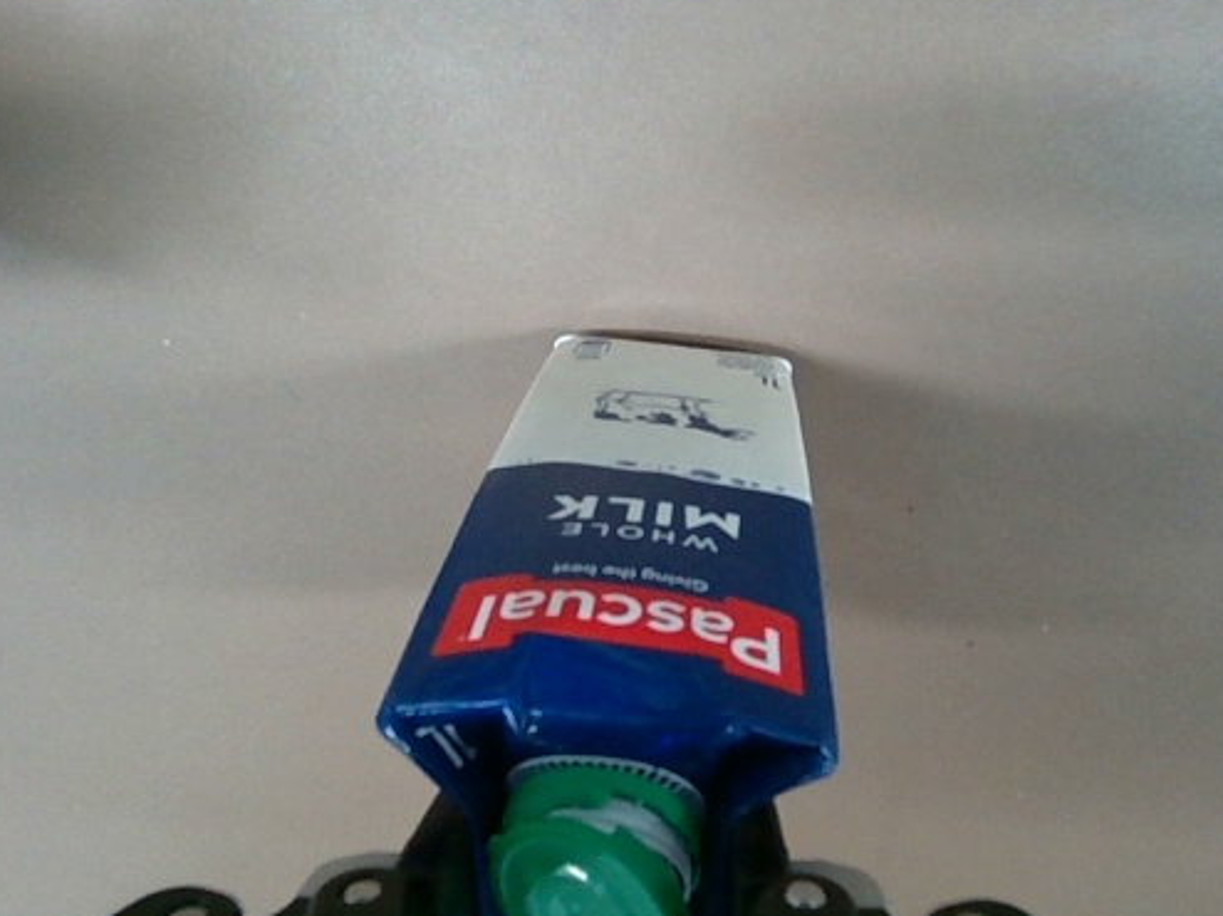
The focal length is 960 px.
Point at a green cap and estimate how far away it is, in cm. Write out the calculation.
Pixel: (597, 842)
Endpoints: (498, 901), (688, 890)
Size in pixels = sqrt((688 - 498)^2 + (901 - 890)^2) = 190 px
Actual size: about 2.7 cm
Depth = focal length * actual size / size in pixels = 960 * 2.7 / 190 = 13.6 cm
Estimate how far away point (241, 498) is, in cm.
35.5
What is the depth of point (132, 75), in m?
0.304
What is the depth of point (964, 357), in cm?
31.3
